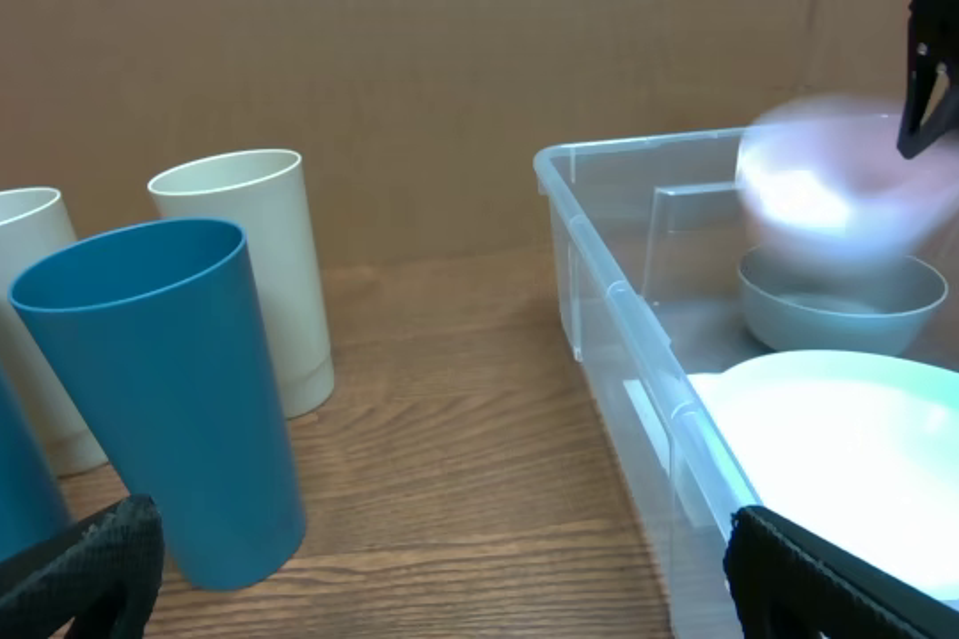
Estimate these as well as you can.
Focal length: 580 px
Query: is the blue cup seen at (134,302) less than 0.1 metres across
Result: Yes
Query: what's the camera-frame offset from the blue cup seen at (134,302) to the container seen at (647,213) (left/right, up/down, forward/back)? Measure in m. Use signs: + is right and down and forward.
Result: +0.261, -0.076, +0.245
